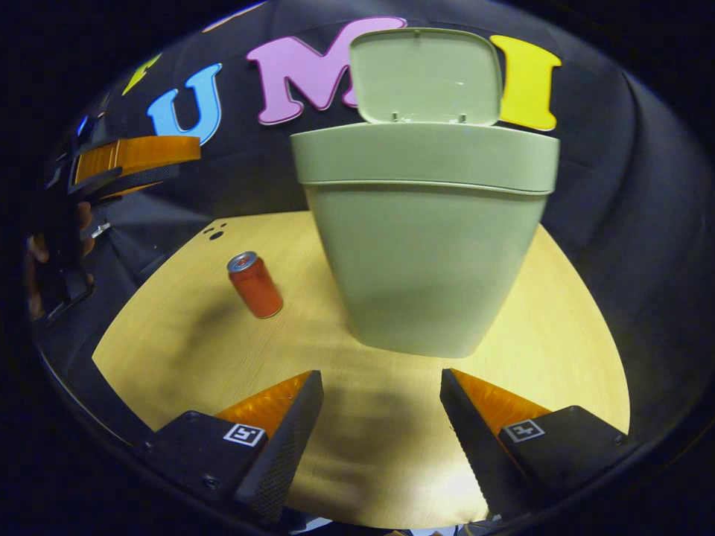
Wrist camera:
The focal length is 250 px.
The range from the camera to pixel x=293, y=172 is 571 mm.
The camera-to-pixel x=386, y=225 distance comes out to 166 mm.
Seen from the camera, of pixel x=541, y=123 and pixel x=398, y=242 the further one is pixel x=541, y=123.
